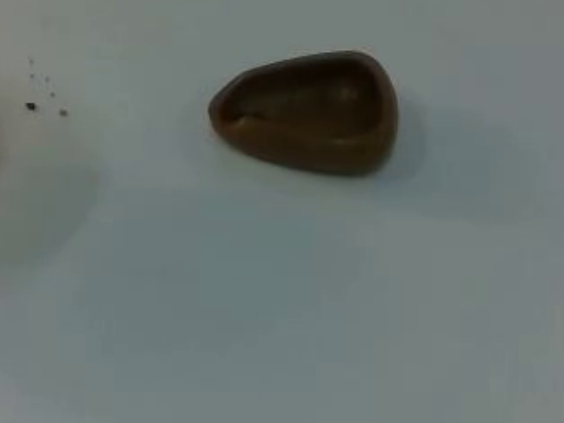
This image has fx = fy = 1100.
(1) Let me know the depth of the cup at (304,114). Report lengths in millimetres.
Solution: 556 mm.
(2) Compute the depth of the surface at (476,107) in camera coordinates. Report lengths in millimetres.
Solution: 593 mm.
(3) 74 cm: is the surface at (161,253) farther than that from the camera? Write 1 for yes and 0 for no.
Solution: 0
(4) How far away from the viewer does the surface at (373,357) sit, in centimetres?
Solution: 47.4 cm.
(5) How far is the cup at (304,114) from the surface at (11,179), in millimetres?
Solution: 149 mm.
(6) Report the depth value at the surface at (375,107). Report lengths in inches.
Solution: 21.7 in.
